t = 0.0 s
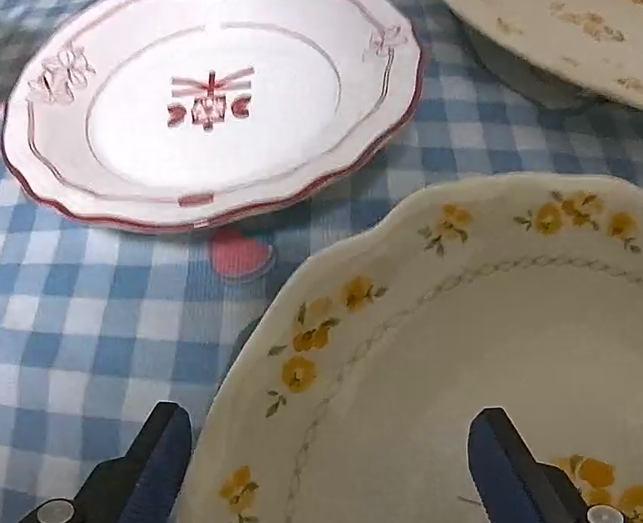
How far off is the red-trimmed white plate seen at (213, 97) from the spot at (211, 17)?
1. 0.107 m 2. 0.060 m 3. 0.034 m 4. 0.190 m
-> 2
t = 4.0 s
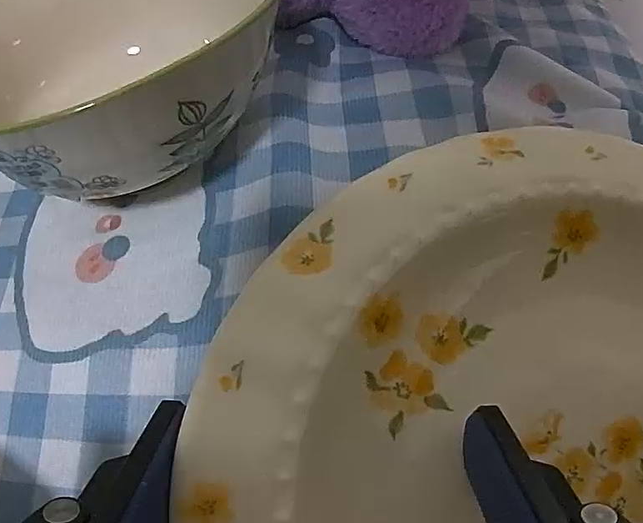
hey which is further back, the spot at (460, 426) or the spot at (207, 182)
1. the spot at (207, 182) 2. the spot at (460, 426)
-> 1
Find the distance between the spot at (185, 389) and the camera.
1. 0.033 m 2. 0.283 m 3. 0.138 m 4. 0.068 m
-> 3
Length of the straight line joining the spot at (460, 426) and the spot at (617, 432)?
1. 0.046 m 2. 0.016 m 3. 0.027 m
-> 1
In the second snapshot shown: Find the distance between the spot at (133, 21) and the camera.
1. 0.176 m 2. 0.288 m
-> 1
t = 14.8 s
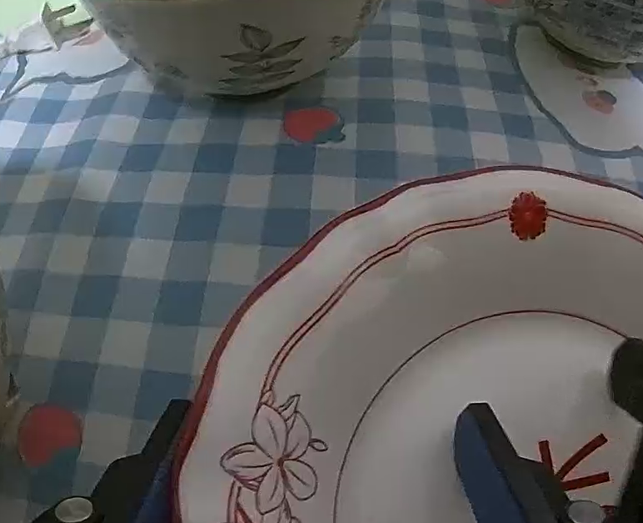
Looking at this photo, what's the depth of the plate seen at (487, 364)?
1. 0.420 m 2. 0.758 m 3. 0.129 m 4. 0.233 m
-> 3
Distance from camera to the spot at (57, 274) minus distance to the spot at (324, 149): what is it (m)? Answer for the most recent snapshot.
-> -0.028 m
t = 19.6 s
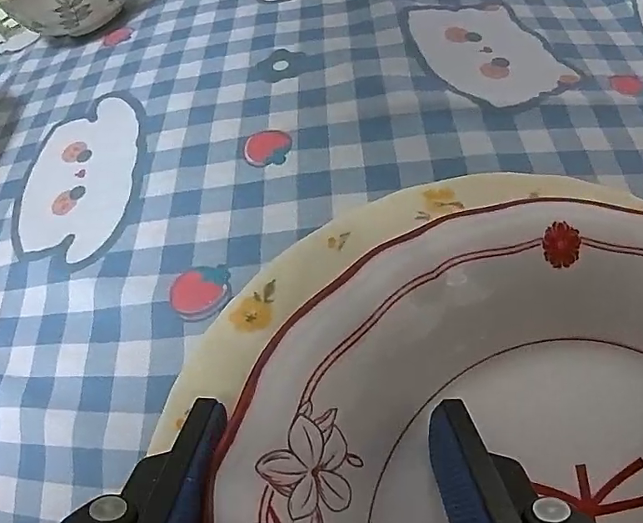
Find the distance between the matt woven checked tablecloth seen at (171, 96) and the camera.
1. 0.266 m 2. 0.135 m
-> 1
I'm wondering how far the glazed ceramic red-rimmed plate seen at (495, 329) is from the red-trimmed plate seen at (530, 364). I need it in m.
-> 0.014 m
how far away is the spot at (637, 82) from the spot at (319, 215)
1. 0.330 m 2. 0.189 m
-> 2
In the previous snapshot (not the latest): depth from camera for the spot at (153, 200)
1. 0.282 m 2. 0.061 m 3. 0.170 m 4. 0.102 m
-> 3
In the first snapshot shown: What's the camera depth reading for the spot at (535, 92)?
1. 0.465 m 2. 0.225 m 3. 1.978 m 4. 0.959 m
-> 2
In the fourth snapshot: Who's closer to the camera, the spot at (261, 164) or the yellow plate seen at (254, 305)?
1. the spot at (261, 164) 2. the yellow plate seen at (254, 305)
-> 2
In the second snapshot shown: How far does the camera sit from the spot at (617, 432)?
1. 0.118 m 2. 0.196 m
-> 1
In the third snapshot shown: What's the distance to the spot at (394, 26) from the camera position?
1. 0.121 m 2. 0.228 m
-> 2
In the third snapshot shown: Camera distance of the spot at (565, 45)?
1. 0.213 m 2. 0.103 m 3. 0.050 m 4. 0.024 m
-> 1
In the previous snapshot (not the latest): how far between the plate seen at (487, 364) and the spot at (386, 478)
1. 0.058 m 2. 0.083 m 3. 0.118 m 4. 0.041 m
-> 4
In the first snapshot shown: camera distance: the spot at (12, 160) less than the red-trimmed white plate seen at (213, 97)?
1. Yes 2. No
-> 1
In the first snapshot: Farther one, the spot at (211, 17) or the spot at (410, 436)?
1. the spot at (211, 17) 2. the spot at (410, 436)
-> 1
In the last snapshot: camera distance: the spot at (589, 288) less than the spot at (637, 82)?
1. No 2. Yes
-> 2
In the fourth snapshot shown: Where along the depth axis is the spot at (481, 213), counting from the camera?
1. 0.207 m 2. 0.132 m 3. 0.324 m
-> 2
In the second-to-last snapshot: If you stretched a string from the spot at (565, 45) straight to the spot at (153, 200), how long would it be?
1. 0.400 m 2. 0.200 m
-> 2
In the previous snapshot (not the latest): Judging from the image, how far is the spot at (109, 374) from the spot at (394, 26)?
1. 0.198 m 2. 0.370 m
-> 1
